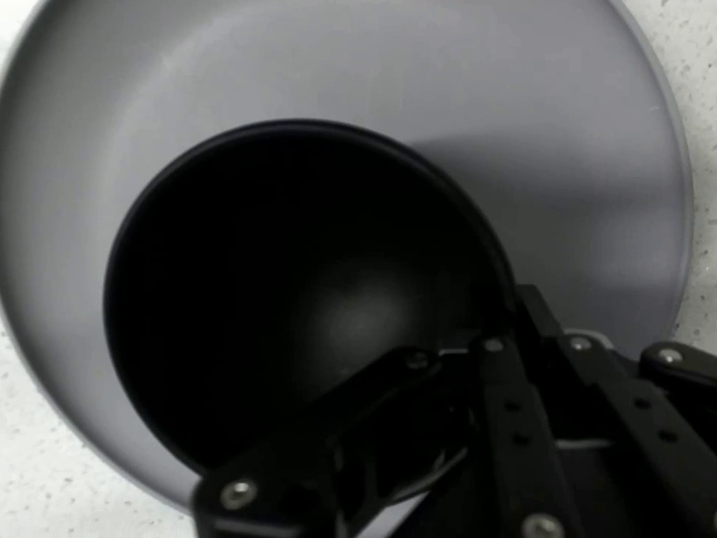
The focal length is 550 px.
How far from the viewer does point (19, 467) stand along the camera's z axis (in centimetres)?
26.1

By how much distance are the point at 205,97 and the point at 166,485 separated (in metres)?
0.163

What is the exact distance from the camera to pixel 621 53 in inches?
7.39

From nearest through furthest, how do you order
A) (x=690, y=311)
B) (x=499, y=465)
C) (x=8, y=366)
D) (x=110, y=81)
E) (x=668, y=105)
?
(x=499, y=465) → (x=668, y=105) → (x=110, y=81) → (x=690, y=311) → (x=8, y=366)

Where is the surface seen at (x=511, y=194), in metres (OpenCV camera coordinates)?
(0.061, -0.030, 0.212)

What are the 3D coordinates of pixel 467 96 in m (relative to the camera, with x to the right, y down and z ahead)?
(0.041, -0.065, 0.202)

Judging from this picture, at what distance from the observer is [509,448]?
0.273 ft

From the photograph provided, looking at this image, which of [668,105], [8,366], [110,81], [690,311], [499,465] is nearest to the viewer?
[499,465]

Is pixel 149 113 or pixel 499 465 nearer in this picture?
pixel 499 465

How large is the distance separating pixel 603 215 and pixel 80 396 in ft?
0.738

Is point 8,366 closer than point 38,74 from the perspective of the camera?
No

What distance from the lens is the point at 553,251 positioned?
0.218 metres

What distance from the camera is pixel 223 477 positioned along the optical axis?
0.301 feet

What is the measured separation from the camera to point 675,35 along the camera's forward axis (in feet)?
0.637

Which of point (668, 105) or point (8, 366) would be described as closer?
point (668, 105)

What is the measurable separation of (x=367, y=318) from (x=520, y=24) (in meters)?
0.121

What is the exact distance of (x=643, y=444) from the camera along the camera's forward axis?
82 mm

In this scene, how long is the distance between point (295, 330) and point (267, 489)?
116mm

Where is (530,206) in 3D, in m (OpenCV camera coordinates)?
(0.069, -0.025, 0.213)

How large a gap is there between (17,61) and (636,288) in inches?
9.45

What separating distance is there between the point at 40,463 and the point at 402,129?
8.63 inches

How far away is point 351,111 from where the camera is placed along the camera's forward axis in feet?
0.678

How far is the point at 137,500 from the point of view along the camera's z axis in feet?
0.868
